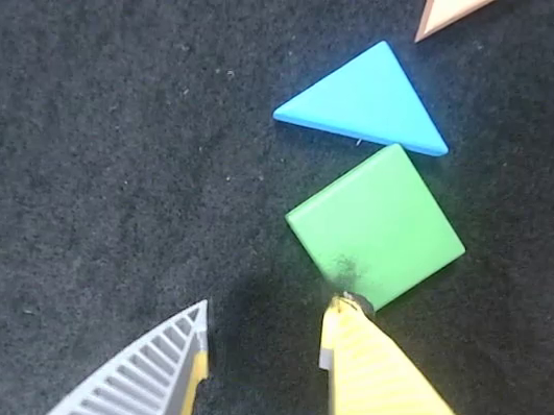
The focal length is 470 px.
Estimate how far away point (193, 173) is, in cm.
13.1
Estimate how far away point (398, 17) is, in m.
0.128
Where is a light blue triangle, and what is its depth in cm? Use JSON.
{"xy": [367, 99], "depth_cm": 12.6}
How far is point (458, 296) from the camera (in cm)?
13.5
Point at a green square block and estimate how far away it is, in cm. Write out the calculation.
Position in the image: (377, 234)
Endpoints: (320, 269), (431, 195)
Span in the image = sqrt((431 - 320)**2 + (269 - 195)**2) = 133 px
Actual span ~ 3.5 cm
Depth = focal length * actual span / span in the image = 470 * 3.5 / 133 = 12.4 cm
